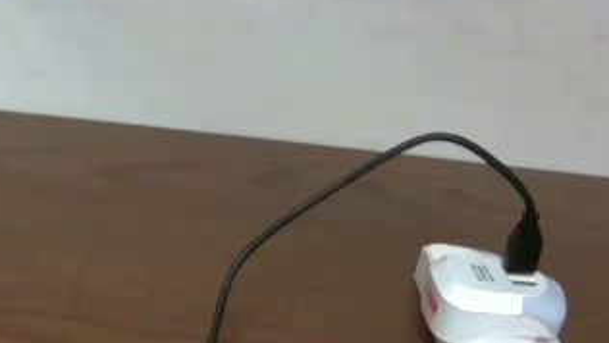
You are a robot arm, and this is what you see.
Would you say the point at (x=112, y=316) lies more than 20 centimeters from where the camera is?
Yes
How far back from the lens is the white adaptor at (x=476, y=286)? Reply in plain English.
The white adaptor at (x=476, y=286) is at a depth of 34.3 centimeters.
Where along the depth axis is the point at (x=268, y=39), counting from the camera? Reply in plain English.
The distance between the lens and the point at (x=268, y=39) is 58.8 centimeters.
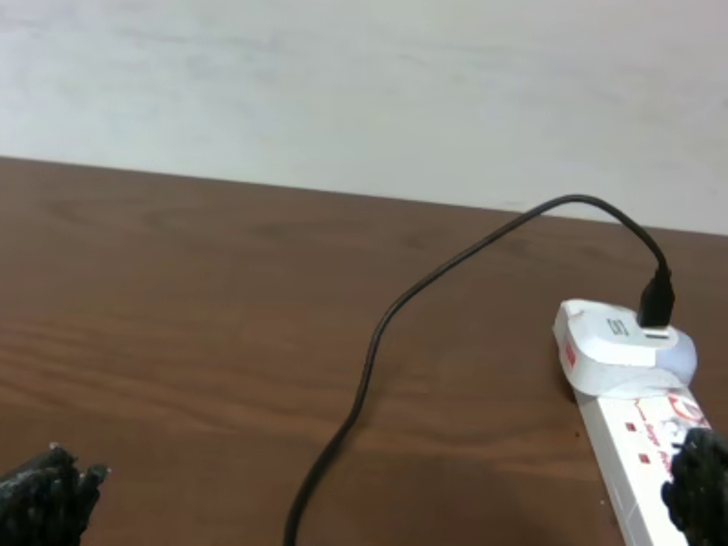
Would you say the point at (x=164, y=446) lies more than 20 centimeters from where the camera is?
Yes
How far back from the lens is the point at (x=645, y=481)? Reply in plain English.
The point at (x=645, y=481) is at a depth of 28.2 centimeters.
Where along the depth axis is the point at (x=625, y=537), counting from the camera? Reply in plain English.
The distance between the lens and the point at (x=625, y=537) is 28.1 centimeters.
